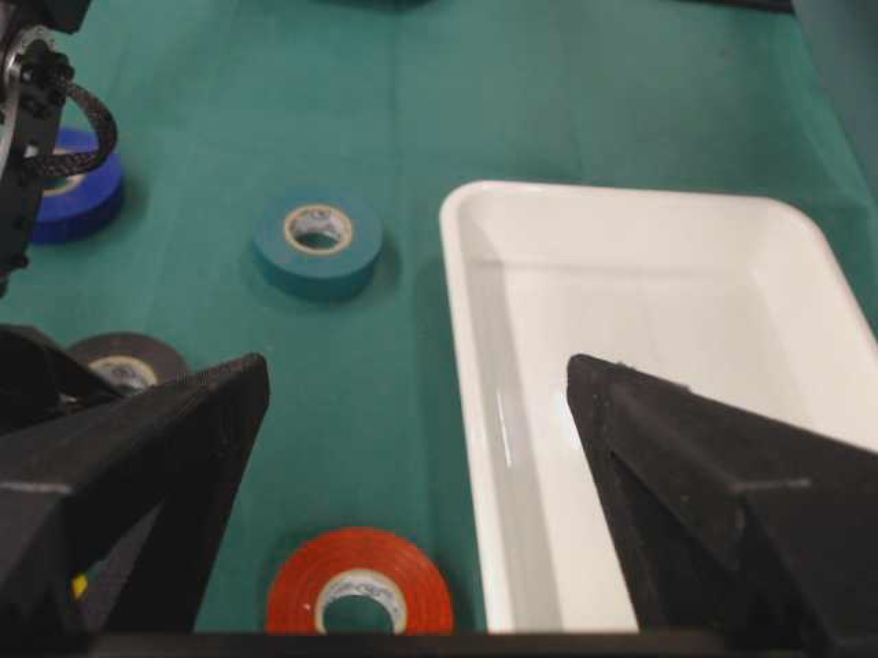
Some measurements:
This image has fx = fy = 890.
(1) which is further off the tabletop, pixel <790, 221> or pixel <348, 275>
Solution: Pixel <790, 221>
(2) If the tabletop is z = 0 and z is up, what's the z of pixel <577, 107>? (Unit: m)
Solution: 0.000 m
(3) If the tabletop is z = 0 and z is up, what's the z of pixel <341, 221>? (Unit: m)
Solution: 0.016 m
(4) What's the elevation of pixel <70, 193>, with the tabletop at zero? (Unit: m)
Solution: 0.016 m
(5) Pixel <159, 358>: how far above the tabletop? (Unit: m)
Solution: 0.015 m
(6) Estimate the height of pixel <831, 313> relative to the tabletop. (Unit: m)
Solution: 0.032 m
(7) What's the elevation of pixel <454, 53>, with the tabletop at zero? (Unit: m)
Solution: 0.000 m
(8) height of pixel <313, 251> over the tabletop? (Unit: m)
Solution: 0.018 m
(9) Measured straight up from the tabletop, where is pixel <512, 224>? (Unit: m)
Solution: 0.023 m
